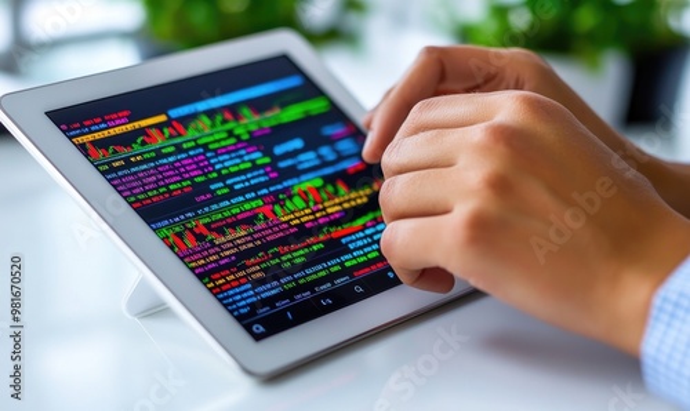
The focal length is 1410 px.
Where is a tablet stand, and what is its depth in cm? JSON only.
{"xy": [142, 299], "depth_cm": 81.7}
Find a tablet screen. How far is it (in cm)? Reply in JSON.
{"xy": [246, 188], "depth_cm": 83.4}
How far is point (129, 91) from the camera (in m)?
0.84
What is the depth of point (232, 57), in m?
0.90
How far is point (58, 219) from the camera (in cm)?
93.7
